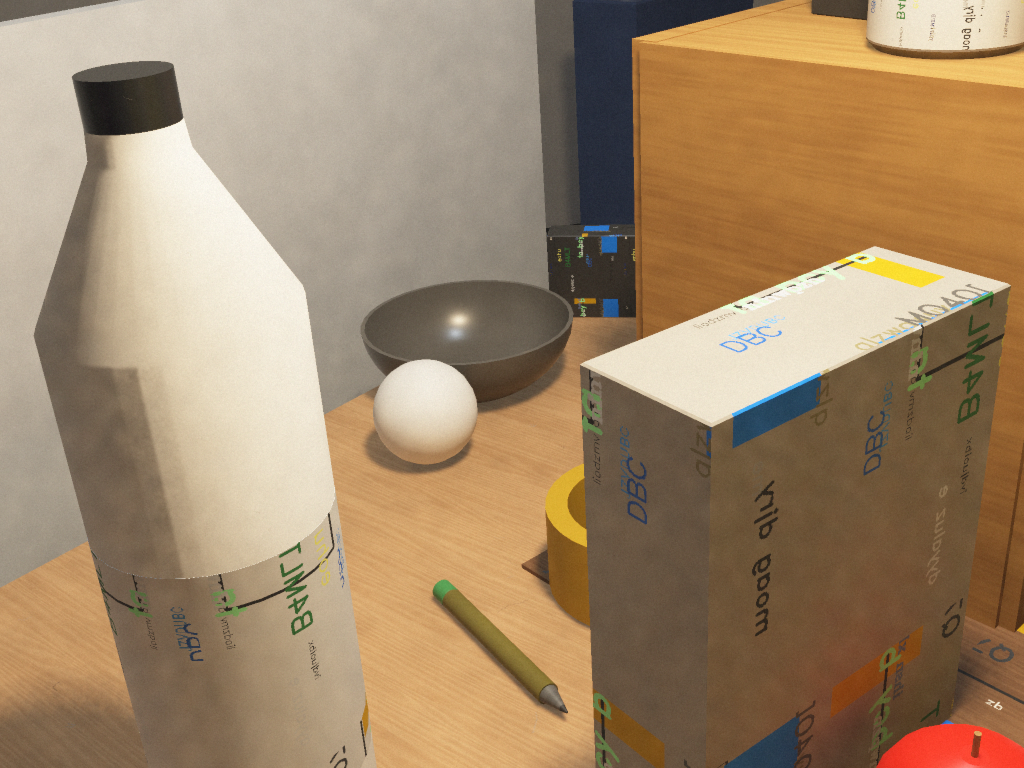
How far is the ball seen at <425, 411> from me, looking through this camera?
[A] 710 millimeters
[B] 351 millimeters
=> A
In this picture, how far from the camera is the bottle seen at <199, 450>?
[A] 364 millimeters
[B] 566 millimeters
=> A
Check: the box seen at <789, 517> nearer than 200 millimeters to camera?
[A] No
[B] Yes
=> A
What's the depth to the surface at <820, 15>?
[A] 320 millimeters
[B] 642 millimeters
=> B
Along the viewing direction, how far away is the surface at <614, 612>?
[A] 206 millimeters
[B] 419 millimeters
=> B
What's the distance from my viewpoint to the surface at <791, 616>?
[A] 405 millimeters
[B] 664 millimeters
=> A
